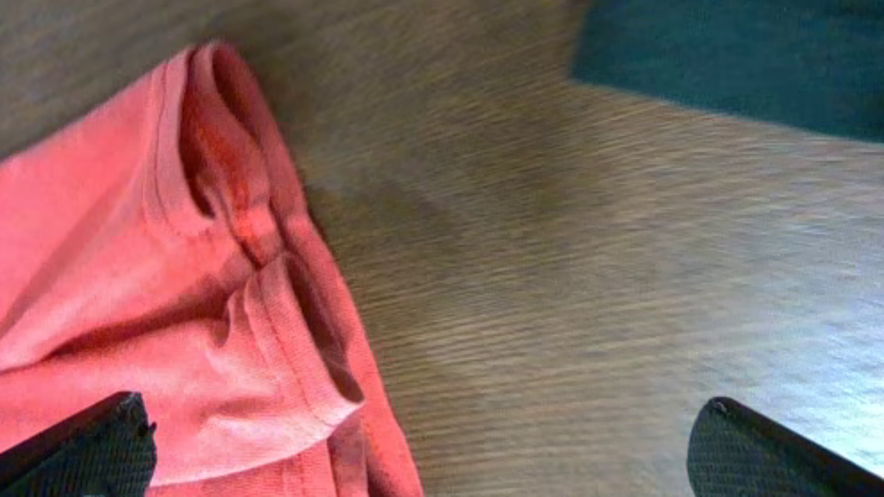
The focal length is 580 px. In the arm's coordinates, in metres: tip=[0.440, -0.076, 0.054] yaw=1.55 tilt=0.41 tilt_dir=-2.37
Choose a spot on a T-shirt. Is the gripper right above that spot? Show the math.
T-shirt: pixel (118, 267)
Where the gripper would land: (491, 313)
Offset right in the picture ≈ -0.111 m
Offset up in the picture ≈ 0.006 m
Picture right, in the arm's axes = (cos(yaw), sin(yaw)) = (cos(1.55), sin(1.55)) = (0.021, 1.000)
Picture up, in the arm's axes = (-sin(yaw), cos(yaw)) = (-1.000, 0.021)
Move = offset right · picture right + offset up · picture up = -0.111 · (0.021, 1.000) + 0.006 · (-1.000, 0.021) = (-0.008, -0.111) m
Goal = tip + move = (0.440, -0.076) + (-0.008, -0.111) = (0.432, -0.187) m
Distance to move = √((-0.008)² + (-0.111)²) = 0.111 m
Lined up (within 0.02 m)? 0.111 ≥ 0.02, so no
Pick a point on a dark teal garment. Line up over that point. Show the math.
Dark teal garment: pixel (797, 6)
Where the gripper would land: (491, 313)
Offset right in the picture ≈ 0.062 m
Offset up in the picture ≈ 0.073 m
Picture right, in the arm's axes = (cos(yaw), sin(yaw)) = (cos(1.55), sin(1.55)) = (0.021, 1.000)
Picture up, in the arm's axes = (-sin(yaw), cos(yaw)) = (-1.000, 0.021)
Move = offset right · picture right + offset up · picture up = 0.062 · (0.021, 1.000) + 0.073 · (-1.000, 0.021) = (-0.072, 0.064) m
Goal = tip + move = (0.440, -0.076) + (-0.072, 0.064) = (0.368, -0.012) m
Distance to move = √((-0.072)² + 0.064²) = 0.096 m
Lined up already (within 0.02 m)? 0.096 ≥ 0.02, so no
